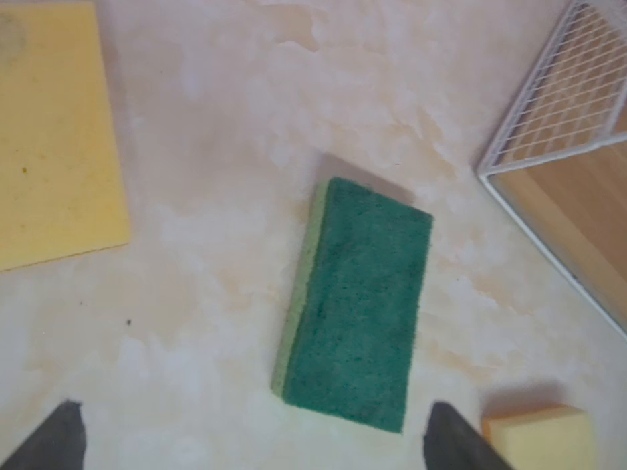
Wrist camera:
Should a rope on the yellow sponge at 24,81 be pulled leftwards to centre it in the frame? no
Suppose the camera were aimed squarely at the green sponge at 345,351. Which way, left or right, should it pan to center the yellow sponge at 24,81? left
